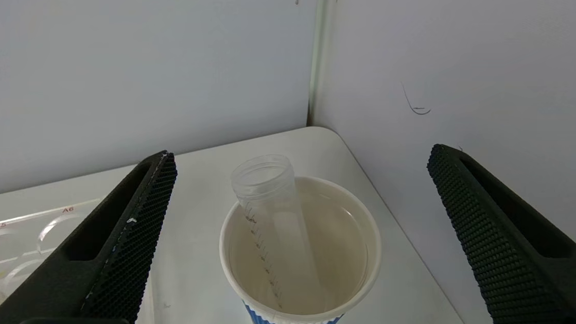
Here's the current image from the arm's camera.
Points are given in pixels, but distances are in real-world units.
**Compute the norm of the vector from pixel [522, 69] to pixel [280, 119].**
Approx. 244 millimeters.

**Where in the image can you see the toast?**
I can't tell, because I don't see any toast.

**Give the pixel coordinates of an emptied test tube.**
[274, 223]

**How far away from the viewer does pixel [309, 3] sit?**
Approx. 289 millimeters.

